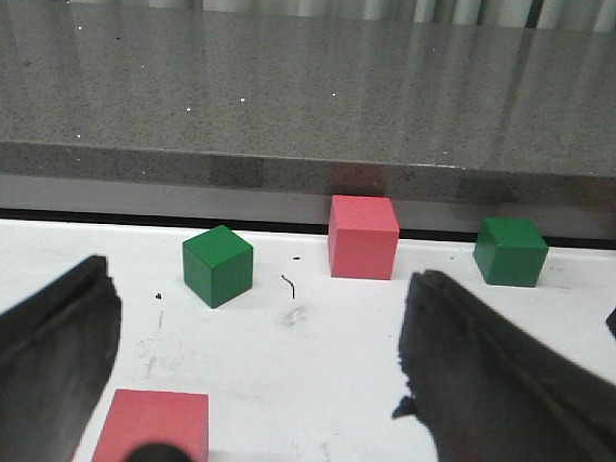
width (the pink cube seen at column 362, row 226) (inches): 2.6
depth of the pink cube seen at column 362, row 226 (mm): 500
